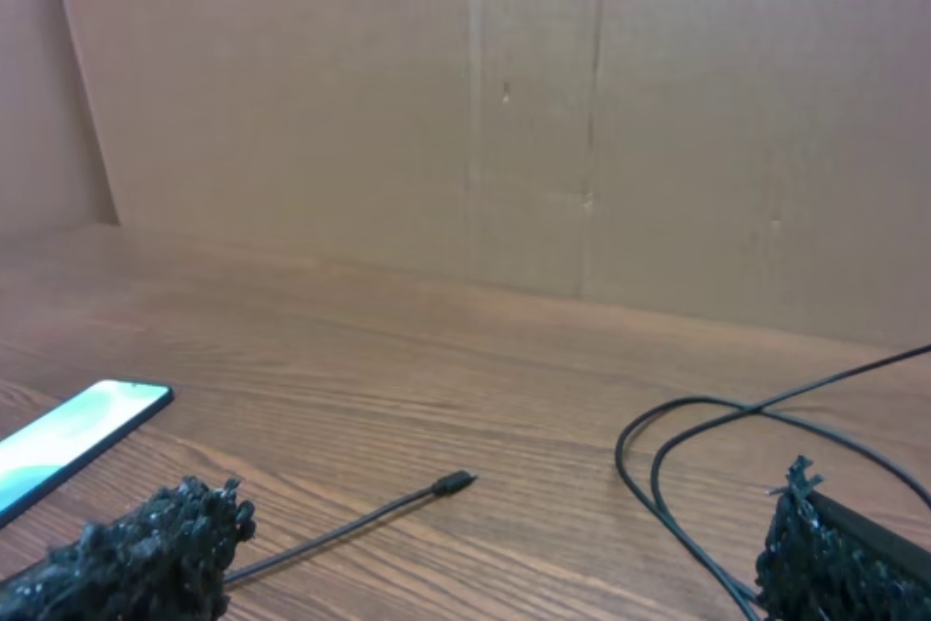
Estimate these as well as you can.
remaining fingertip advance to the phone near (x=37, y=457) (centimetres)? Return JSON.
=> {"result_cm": 23}
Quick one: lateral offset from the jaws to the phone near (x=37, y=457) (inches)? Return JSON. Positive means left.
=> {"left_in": 13}
